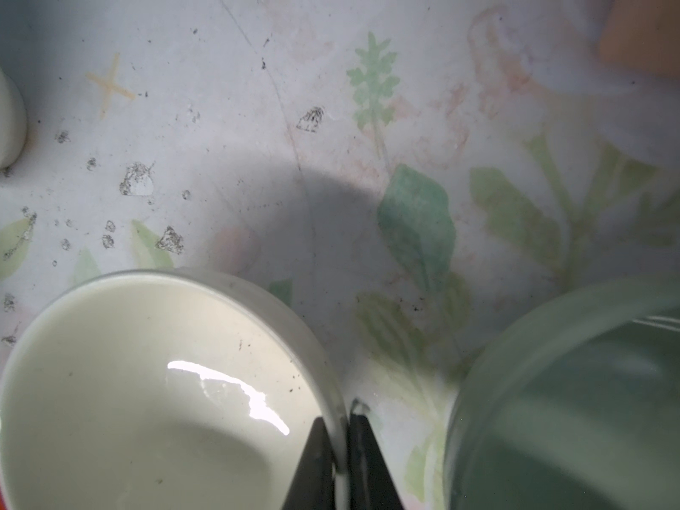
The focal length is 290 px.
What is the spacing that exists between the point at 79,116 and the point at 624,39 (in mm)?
251

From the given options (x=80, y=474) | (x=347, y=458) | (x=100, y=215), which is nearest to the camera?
(x=347, y=458)

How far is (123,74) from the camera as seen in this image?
149 mm

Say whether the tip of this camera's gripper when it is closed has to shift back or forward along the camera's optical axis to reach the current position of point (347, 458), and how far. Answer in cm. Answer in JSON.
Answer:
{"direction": "back", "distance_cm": 1.7}

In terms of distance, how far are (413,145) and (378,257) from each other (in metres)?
0.047

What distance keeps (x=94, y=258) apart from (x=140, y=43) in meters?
0.111

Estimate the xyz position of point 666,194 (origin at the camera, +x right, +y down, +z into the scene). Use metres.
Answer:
(0.119, -0.021, 0.109)

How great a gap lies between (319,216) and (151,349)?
0.086m

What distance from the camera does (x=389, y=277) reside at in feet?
0.428

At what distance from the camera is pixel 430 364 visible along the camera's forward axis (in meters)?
0.130

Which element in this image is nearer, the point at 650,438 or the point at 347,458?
the point at 347,458

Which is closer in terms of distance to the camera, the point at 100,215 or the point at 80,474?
the point at 80,474

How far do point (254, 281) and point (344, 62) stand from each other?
10.3 cm

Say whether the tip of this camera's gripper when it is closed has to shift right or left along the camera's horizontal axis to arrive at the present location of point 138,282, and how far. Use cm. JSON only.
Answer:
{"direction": "left", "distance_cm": 6.4}

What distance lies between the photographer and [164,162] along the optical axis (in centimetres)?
14.8

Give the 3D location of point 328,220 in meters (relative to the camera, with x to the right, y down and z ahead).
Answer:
(-0.005, -0.015, 0.134)

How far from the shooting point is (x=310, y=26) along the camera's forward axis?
0.424 ft

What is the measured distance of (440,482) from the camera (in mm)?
133

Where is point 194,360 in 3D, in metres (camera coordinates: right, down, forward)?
(-0.061, 0.041, 0.117)

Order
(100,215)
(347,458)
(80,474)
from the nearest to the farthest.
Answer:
(347,458), (80,474), (100,215)

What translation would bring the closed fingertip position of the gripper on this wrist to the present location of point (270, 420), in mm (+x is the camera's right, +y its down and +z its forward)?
(-27, 11, 24)

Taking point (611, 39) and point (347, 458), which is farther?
point (611, 39)

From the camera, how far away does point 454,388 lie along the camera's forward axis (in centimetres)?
12.9

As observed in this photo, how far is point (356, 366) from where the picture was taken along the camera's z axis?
136 mm

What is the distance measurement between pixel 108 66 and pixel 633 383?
278mm

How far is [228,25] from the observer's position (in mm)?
136

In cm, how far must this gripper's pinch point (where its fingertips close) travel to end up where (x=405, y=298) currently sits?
5.9
